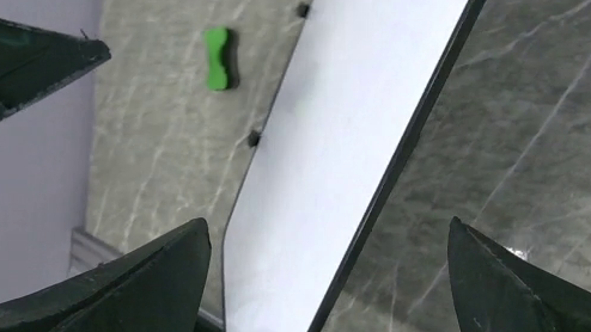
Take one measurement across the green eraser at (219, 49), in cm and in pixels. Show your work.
Actual span ≈ 7.5 cm
Endpoints: (219, 26), (221, 90)
Span in the image = √((221 - 219)² + (90 - 26)²) = 64 px
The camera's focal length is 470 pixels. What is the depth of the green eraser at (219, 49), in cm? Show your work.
Distance = focal length · actual span / span in the image = 470 · 7.5 / 64 = 55.1 cm
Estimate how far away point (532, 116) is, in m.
0.37
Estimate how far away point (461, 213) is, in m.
0.41
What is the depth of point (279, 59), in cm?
52.5
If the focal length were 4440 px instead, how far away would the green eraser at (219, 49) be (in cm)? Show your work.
Distance = focal length · actual span / span in the image = 4440 · 7.5 / 64 = 520.3 cm
